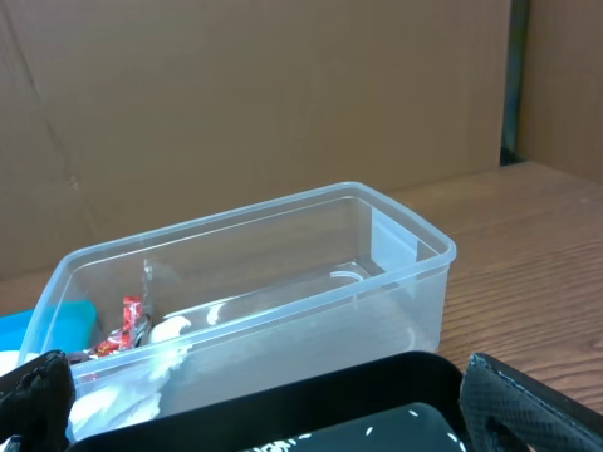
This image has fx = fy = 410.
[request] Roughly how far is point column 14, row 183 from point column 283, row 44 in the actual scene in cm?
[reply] 41.2
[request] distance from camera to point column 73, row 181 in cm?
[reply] 54.0
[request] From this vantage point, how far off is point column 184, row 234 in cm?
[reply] 41.7
